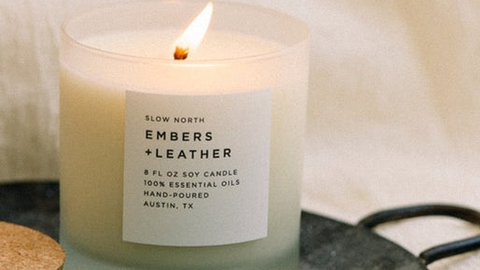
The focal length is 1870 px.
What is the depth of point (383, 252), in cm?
66.9
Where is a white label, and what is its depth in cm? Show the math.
Location: (195, 168)
Edge pixels: (158, 243), (234, 93)
Apparent size = √((234 - 158)² + (243 - 93)²) = 168 px
Real size ≈ 5.3 cm
Distance from the camera = focal length · real size / apparent size = 1870 · 5.3 / 168 = 59.0 cm
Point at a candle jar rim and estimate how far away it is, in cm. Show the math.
Location: (223, 15)
Edge pixels: (63, 24), (307, 30)
Apparent size = √((307 - 63)² + (30 - 24)²) = 244 px
Real size ≈ 8.4 cm
Distance from the camera = focal length · real size / apparent size = 1870 · 8.4 / 244 = 64.4 cm
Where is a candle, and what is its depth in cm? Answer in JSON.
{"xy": [183, 160], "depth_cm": 58.9}
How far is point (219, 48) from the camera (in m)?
0.62
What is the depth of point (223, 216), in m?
0.60
